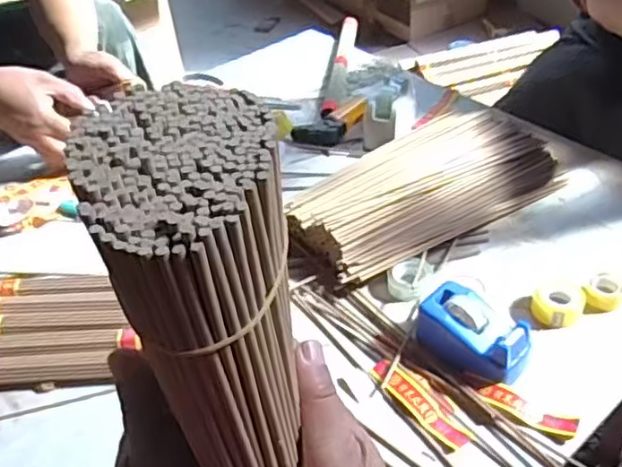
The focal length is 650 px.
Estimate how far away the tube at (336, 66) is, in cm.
99.9
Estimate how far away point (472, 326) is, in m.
0.555
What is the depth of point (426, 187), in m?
0.735
